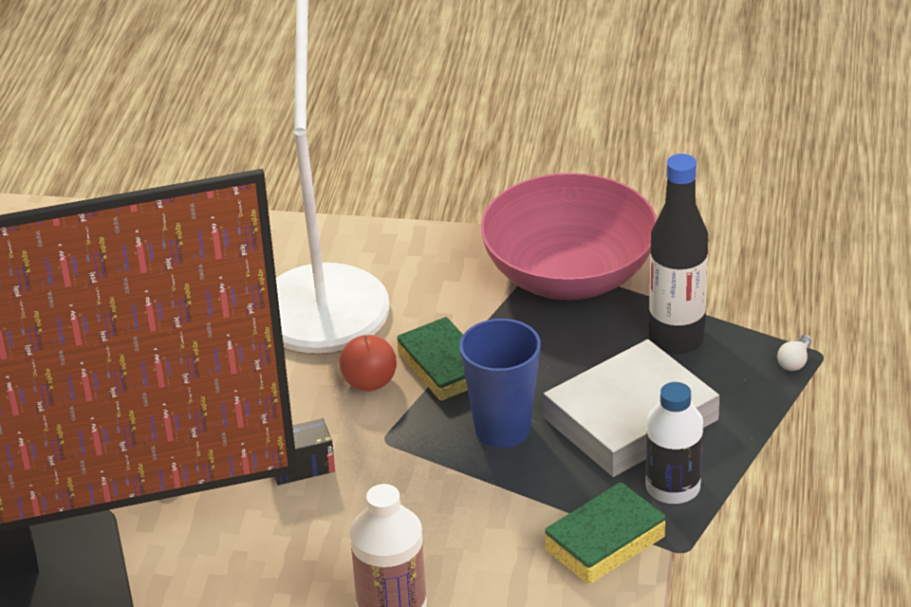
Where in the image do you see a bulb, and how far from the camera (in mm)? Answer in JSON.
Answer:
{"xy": [794, 354], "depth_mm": 2392}

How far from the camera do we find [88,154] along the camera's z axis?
4107mm

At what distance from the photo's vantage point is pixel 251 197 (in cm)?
199.0

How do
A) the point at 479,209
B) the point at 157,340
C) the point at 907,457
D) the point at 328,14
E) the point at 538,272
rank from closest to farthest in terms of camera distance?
the point at 157,340 → the point at 538,272 → the point at 907,457 → the point at 479,209 → the point at 328,14

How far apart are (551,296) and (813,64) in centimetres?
190.5

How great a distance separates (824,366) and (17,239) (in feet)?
6.19

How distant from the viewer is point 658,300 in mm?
2408

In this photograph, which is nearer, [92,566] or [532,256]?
[92,566]

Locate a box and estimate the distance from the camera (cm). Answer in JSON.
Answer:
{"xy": [621, 404], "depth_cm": 232.9}

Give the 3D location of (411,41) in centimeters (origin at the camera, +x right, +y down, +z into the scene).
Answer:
(-8.5, -50.3, 436.1)

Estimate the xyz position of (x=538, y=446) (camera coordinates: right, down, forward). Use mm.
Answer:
(85, 147, 2337)

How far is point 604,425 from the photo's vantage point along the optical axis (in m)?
2.31

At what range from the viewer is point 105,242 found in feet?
6.50

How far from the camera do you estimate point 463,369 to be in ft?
7.87

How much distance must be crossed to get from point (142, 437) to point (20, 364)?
0.15 meters

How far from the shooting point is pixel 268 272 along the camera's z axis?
2.04 metres

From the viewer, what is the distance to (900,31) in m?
4.32

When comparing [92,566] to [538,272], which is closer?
[92,566]

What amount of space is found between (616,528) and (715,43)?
7.408 feet
